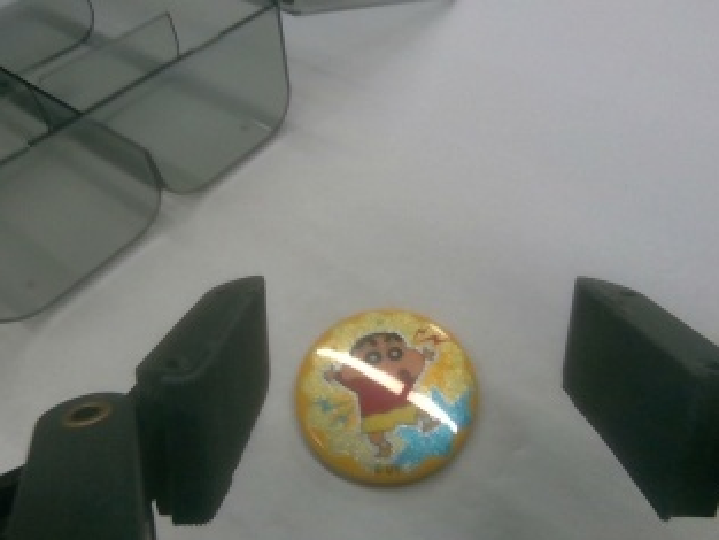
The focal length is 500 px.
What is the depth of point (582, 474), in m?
0.115
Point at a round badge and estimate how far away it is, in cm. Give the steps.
Location: (387, 382)
Edges: (297, 397), (476, 397)
Size in pixels = 476 - 297 = 179 px
Real size: about 4.4 cm
Distance from the camera = focal length * real size / size in pixels = 500 * 4.4 / 179 = 12.3 cm
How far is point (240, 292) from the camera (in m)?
0.085
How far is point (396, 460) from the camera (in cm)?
11.4
